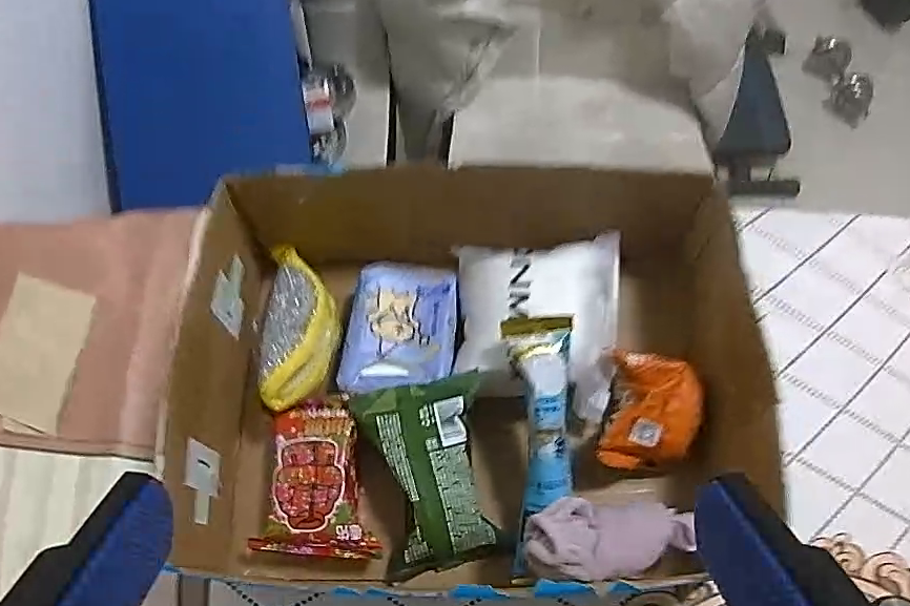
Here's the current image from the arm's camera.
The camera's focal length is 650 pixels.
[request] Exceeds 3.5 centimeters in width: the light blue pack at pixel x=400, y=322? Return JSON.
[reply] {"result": true}
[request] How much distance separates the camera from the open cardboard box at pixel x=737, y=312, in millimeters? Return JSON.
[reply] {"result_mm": 349}
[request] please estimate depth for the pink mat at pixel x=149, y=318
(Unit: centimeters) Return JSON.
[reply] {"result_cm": 46.8}
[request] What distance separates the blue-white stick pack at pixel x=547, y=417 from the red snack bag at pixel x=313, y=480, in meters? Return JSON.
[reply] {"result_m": 0.141}
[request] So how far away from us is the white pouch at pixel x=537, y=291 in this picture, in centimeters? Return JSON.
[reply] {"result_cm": 39.1}
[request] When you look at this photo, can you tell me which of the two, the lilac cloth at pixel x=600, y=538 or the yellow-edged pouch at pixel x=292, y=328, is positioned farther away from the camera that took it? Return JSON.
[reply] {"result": "yellow-edged pouch"}
